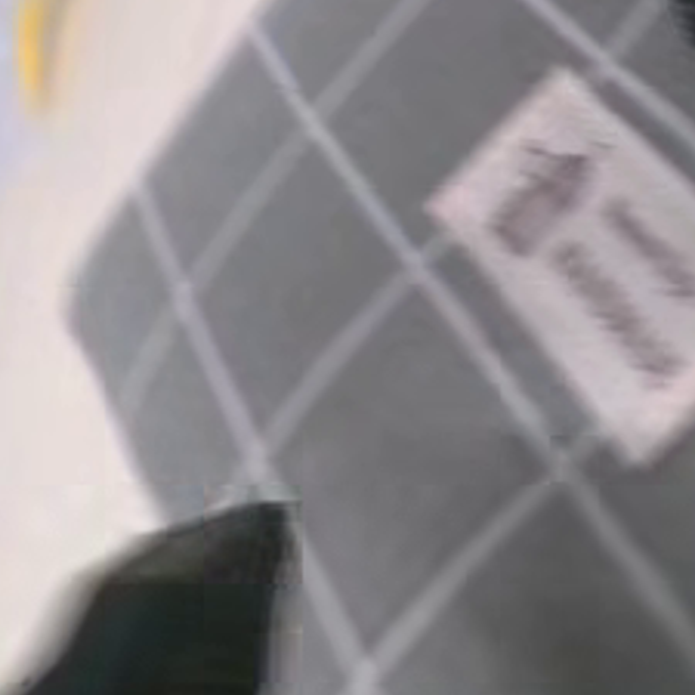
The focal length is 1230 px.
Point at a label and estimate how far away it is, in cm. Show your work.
Location: (619, 264)
Endpoints: (535, 337), (683, 180)
Span in pixels = sqrt((683 - 535)^2 + (337 - 180)^2) = 216 px
Actual span ≈ 2.4 cm
Depth = focal length * actual span / span in pixels = 1230 * 2.4 / 216 = 13.7 cm
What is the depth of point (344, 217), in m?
0.17
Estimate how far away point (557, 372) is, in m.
0.14
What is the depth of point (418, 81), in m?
0.17
